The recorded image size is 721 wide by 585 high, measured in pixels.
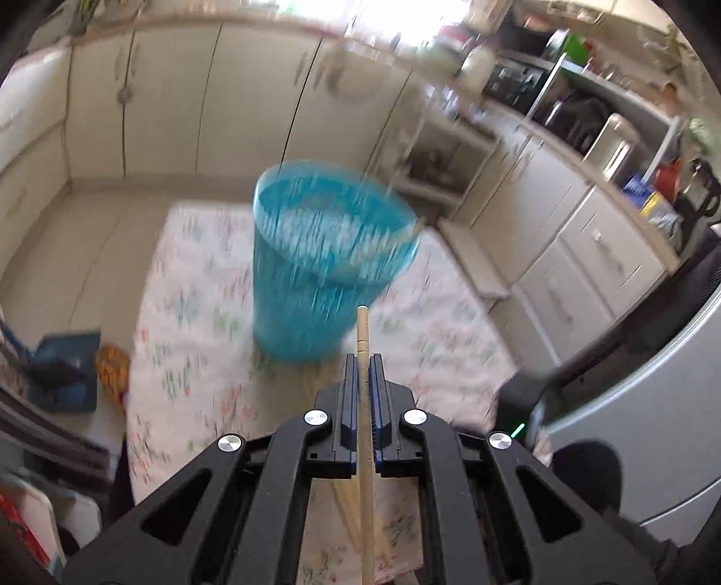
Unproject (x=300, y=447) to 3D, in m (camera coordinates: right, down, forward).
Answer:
(-0.016, 0.041, 0.064)

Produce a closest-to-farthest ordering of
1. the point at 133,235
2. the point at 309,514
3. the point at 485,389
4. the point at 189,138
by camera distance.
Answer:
1. the point at 309,514
2. the point at 485,389
3. the point at 133,235
4. the point at 189,138

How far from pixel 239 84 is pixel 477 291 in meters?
1.107

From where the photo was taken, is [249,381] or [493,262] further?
[493,262]

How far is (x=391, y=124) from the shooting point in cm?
97.9

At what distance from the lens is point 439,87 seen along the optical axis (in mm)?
837

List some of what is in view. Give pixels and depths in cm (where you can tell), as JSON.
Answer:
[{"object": "teal perforated basket", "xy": [324, 252]}, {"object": "wooden chopstick", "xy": [361, 329]}, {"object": "floral tablecloth", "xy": [189, 350], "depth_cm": 23.4}]

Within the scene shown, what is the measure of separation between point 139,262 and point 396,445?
997mm

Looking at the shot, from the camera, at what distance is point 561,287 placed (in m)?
0.696

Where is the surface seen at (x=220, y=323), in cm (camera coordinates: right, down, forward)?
(-14.8, 3.4, 26.9)

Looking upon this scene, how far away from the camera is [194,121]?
777 mm

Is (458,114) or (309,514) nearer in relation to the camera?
(309,514)

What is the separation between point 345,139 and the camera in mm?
1013

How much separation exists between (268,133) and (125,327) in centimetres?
85.7

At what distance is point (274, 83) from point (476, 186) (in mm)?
899

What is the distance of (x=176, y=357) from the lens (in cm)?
22.3

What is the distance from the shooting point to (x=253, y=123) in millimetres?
868

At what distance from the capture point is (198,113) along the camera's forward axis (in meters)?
0.755
